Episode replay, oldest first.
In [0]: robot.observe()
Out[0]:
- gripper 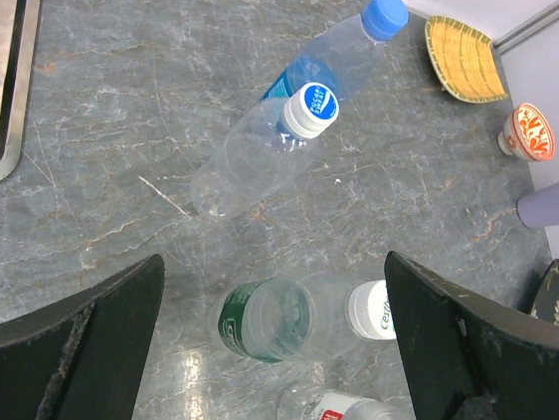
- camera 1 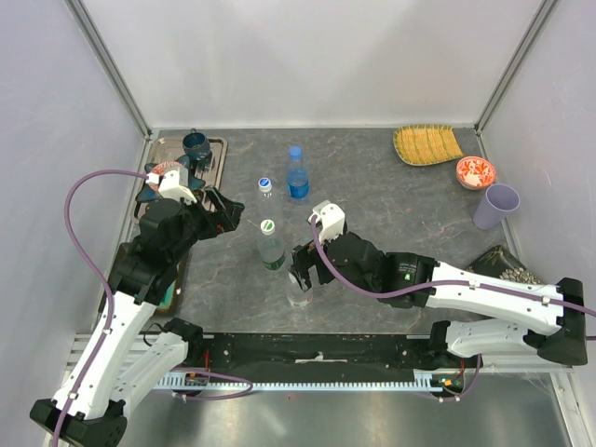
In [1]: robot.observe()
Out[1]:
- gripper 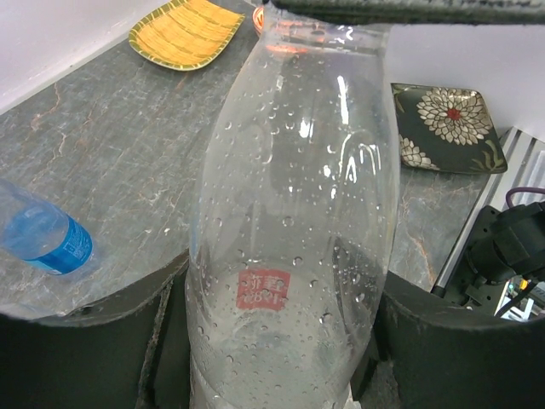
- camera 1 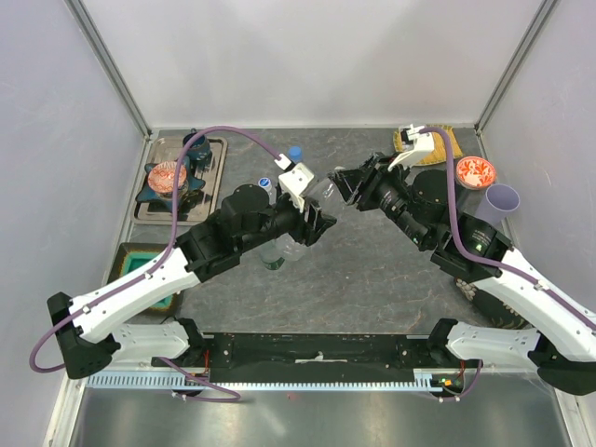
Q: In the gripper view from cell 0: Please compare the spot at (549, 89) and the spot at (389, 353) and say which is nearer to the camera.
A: the spot at (389, 353)
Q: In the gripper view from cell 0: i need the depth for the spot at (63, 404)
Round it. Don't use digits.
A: eight centimetres
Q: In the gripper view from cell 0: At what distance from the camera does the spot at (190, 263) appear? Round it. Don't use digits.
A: forty centimetres
